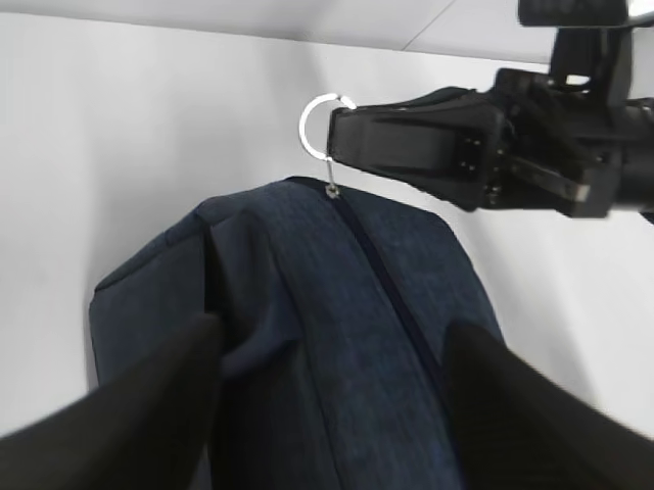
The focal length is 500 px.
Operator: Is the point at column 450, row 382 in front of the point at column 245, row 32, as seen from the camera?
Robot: Yes
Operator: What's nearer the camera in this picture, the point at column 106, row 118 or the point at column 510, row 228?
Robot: The point at column 106, row 118
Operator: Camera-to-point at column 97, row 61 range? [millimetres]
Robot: 365 mm
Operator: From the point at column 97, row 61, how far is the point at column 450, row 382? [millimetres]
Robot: 353 mm
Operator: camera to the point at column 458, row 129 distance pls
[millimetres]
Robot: 230 mm
